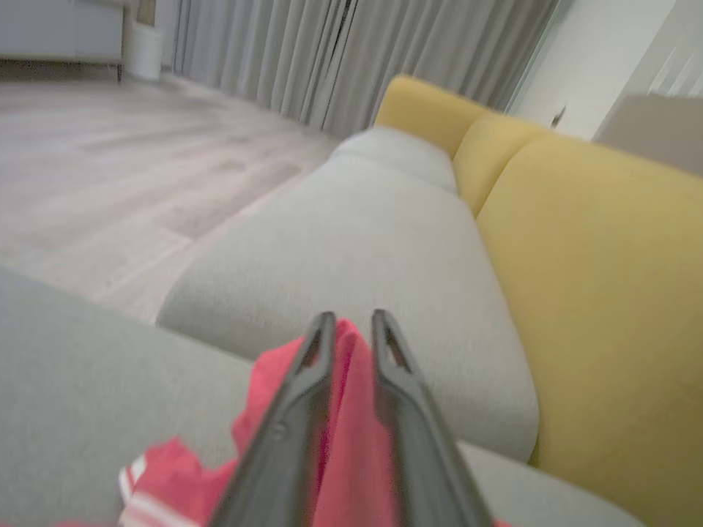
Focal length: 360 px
[INFO] pixel [15, 176] distance from lens (cm): 114
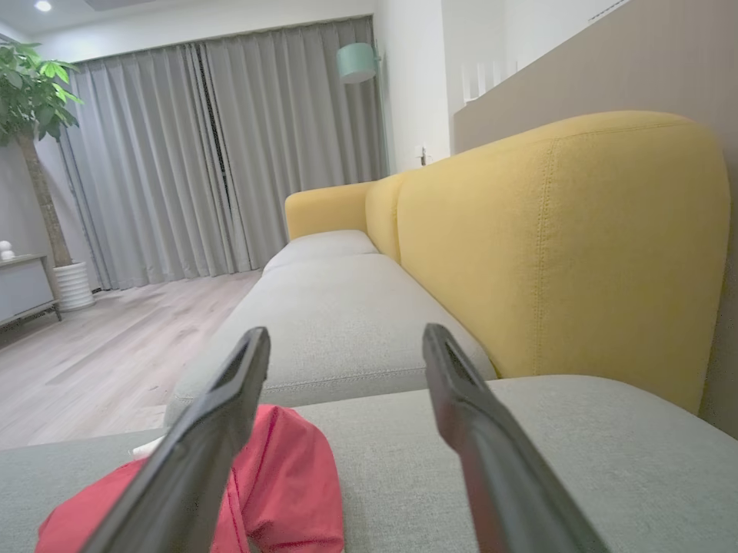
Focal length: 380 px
[INFO] pixel [177, 138] distance from lens (cm): 340
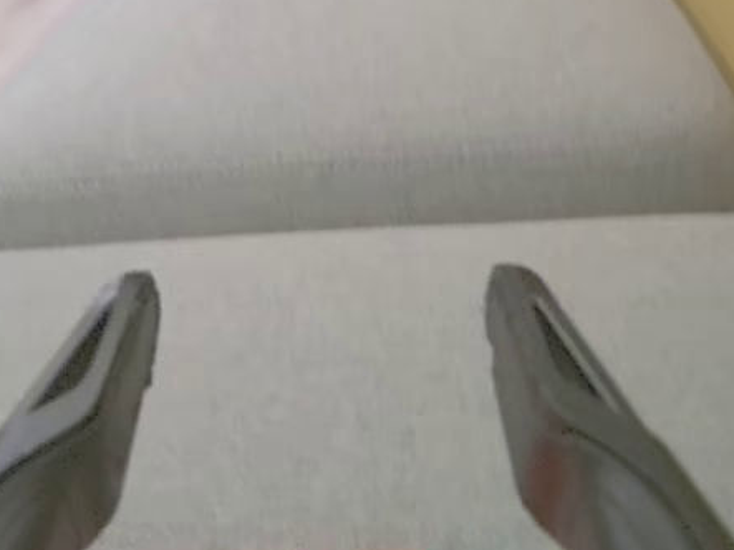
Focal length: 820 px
[INFO] pixel [169, 62] distance from lens (cm): 58
